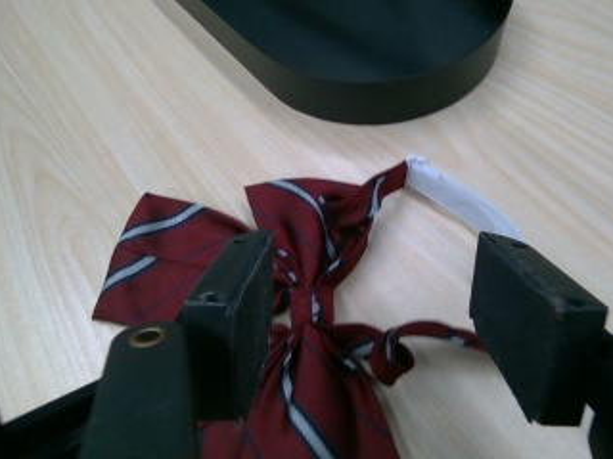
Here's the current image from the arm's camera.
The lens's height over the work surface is 16.8cm.
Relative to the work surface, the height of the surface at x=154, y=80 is 0.0cm.
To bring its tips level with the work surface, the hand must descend 6.6cm.
